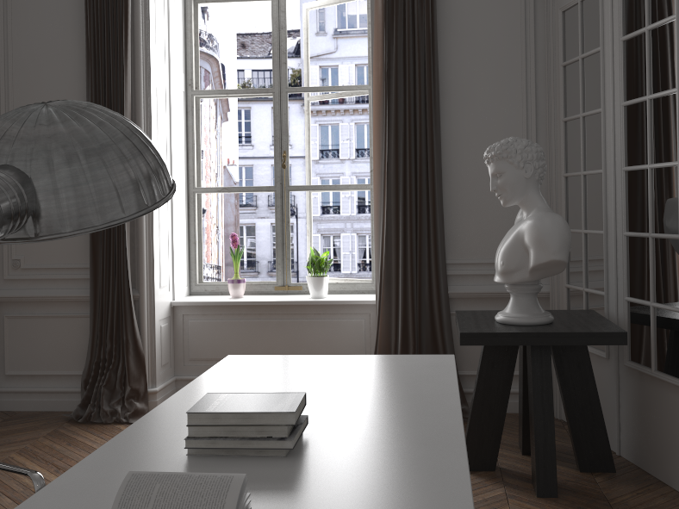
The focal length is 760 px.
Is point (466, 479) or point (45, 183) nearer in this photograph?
point (45, 183)

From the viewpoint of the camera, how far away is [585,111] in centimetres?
423

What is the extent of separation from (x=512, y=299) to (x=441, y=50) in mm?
1893

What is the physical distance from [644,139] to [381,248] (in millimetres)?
1772

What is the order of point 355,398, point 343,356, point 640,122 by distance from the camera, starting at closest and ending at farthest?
point 355,398 → point 343,356 → point 640,122

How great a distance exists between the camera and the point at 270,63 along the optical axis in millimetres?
8502

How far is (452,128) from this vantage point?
191 inches

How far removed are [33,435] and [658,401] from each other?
3553 millimetres

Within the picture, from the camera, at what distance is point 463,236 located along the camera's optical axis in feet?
16.0

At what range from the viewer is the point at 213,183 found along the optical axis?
8.55 metres

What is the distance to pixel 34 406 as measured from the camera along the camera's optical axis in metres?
5.29

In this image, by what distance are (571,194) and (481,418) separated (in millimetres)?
1488

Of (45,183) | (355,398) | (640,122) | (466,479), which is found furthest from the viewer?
(640,122)

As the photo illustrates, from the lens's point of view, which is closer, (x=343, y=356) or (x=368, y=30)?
(x=343, y=356)

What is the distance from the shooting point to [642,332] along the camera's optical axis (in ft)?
12.3

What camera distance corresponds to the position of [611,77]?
390cm

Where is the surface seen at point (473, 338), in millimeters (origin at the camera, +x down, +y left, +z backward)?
(381, -614, -3487)

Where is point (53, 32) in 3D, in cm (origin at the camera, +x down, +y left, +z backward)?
(-150, 193, -515)

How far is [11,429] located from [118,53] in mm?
2464

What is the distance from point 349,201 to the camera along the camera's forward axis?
8.53 metres

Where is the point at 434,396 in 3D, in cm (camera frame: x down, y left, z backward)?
(43, -29, -234)

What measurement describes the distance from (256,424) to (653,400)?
8.34 feet

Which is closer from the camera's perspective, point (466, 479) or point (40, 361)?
point (466, 479)
